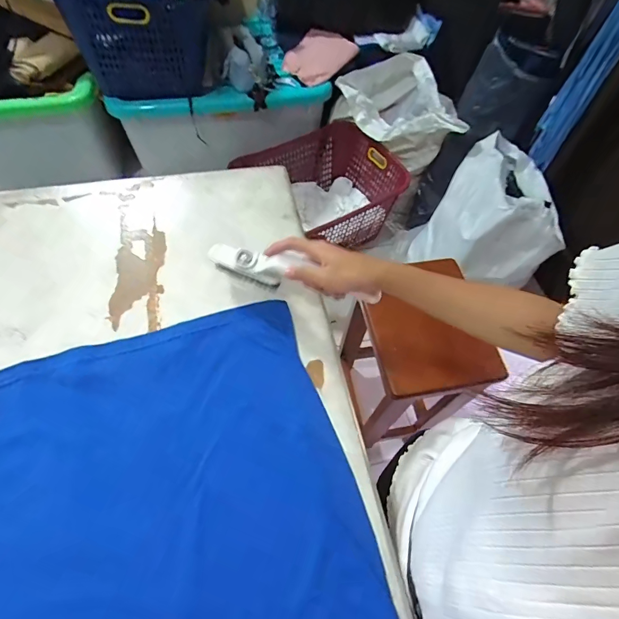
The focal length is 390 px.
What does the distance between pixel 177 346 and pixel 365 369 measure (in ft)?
2.918

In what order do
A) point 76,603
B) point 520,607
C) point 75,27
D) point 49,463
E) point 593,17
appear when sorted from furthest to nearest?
point 75,27
point 593,17
point 49,463
point 76,603
point 520,607

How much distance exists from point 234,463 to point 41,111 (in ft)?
4.932

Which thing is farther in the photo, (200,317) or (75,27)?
(75,27)

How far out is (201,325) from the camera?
486 millimetres

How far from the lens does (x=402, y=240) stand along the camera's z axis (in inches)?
59.75

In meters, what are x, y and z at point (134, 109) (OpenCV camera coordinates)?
(-0.608, -0.692, 1.350)

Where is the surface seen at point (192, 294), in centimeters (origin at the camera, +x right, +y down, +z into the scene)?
(-15.7, -2.0, 52.6)

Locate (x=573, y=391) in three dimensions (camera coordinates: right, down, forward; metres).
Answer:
(0.138, 0.043, 0.204)

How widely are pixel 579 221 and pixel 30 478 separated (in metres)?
1.454

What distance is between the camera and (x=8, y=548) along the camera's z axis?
14.50 inches

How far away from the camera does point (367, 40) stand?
59.83 inches

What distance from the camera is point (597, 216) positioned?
118.4 centimetres

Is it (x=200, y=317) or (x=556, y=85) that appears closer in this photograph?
(x=200, y=317)

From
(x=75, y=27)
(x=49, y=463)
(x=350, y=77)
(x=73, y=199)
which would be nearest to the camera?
(x=49, y=463)

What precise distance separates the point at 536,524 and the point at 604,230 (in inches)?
52.70

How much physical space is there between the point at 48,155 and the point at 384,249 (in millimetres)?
1298

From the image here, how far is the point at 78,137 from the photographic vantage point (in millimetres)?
1416

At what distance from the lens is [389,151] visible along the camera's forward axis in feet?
4.744

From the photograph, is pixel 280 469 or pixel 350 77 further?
pixel 350 77

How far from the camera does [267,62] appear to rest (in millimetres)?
1397

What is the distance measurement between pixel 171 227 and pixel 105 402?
0.263m

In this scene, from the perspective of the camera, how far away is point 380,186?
1.499 metres
